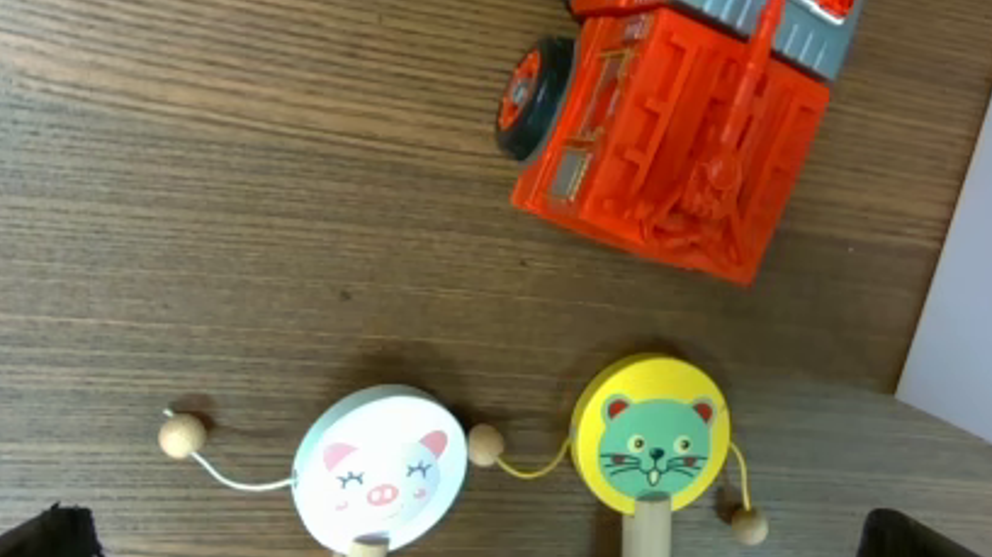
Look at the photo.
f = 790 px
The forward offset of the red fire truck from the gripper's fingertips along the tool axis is 8.5 cm.
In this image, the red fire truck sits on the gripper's right.
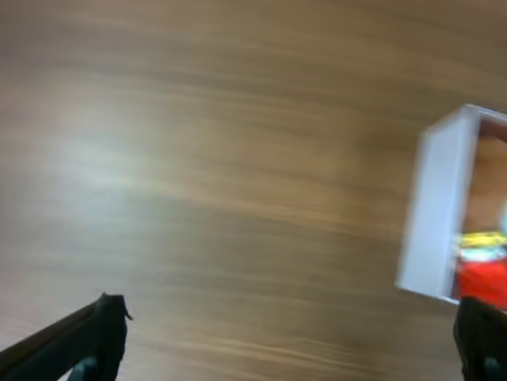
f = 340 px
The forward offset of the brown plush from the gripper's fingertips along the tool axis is 25.2 cm.
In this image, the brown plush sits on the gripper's right.
